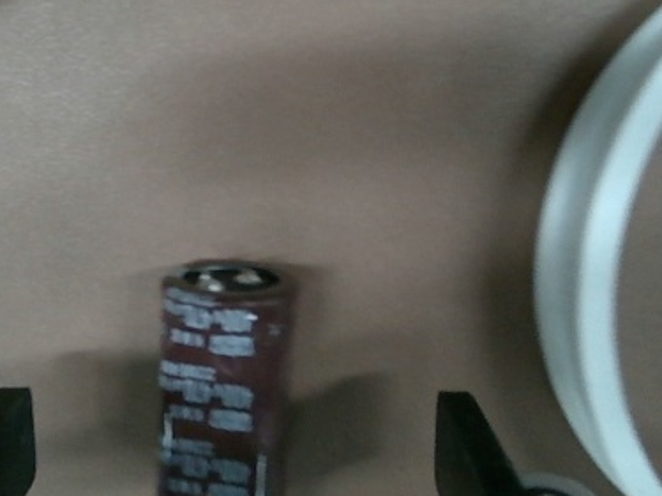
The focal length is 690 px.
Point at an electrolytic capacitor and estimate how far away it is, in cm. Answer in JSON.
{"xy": [225, 420], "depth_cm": 13.9}
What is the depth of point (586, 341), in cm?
13.8
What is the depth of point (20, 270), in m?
0.163
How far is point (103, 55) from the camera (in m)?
0.157
